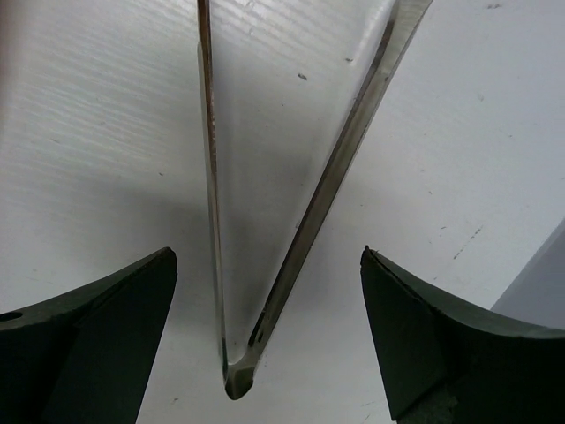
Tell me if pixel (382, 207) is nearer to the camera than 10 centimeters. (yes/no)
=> No
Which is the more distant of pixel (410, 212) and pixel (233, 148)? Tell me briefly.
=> Pixel (410, 212) lies farther out.
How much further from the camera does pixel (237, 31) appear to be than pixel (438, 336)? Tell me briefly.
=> Looks like 6.4 centimeters.
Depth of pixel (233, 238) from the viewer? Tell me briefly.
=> Around 18.2 centimeters.
